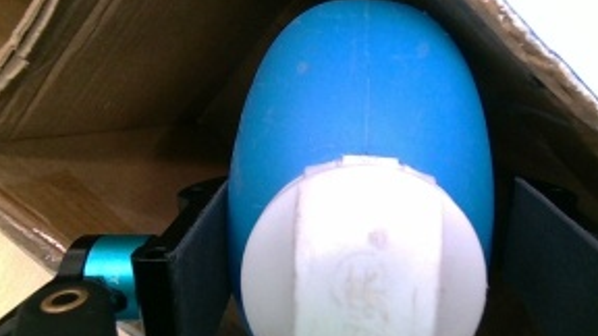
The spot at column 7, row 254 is 0.0 centimetres above the tabletop.
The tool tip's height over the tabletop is 14.3 centimetres.
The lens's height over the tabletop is 25.3 centimetres.
